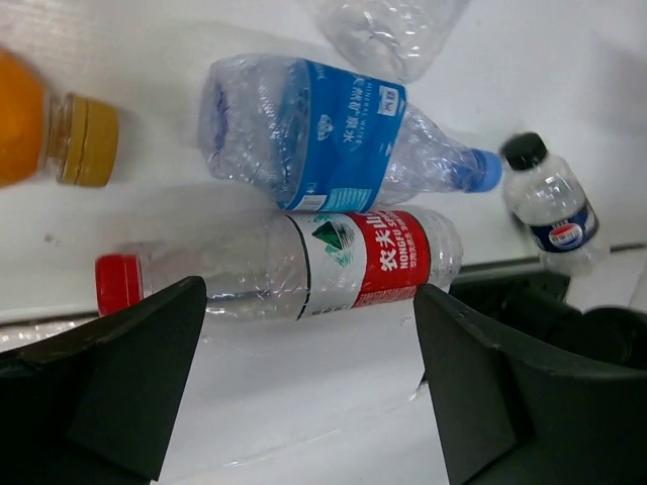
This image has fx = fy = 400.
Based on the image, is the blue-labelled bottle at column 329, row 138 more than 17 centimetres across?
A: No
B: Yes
A

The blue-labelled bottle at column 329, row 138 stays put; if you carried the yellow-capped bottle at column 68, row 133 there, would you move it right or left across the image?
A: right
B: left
A

